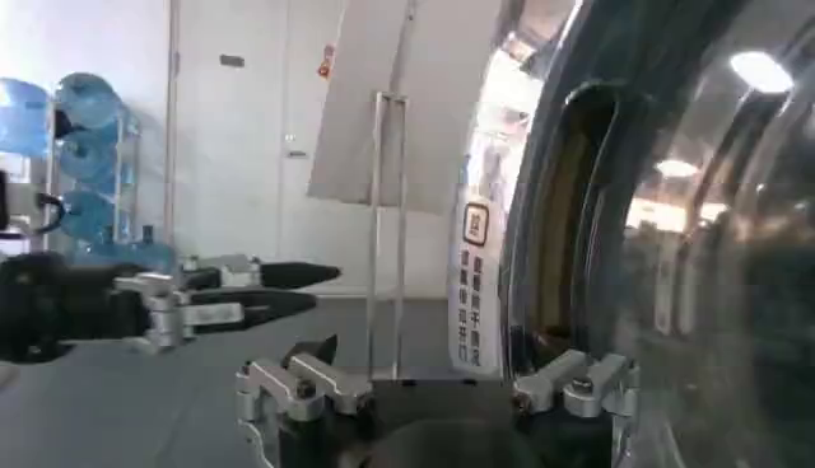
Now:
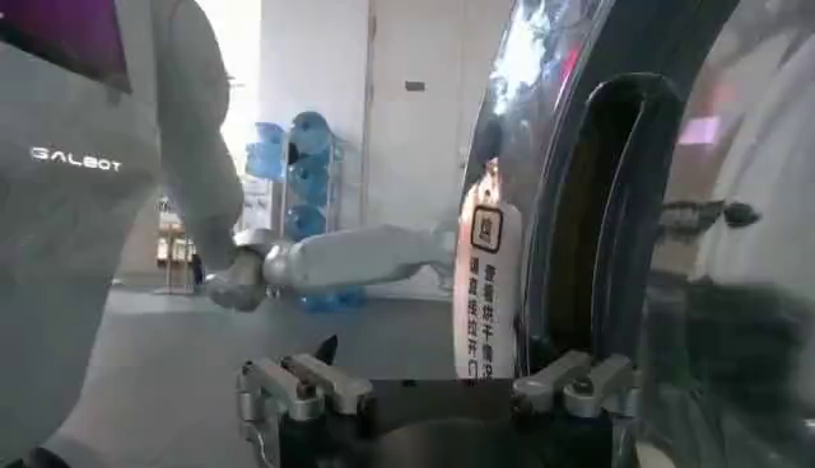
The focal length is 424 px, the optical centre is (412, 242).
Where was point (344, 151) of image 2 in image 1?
[140, 127]
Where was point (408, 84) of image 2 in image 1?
[223, 58]
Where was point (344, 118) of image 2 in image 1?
[139, 88]
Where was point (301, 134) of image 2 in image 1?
[74, 100]
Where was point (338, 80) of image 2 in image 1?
[130, 40]
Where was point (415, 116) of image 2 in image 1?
[232, 94]
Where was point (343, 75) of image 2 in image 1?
[137, 35]
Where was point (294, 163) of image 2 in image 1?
[64, 136]
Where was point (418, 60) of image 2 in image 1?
[235, 31]
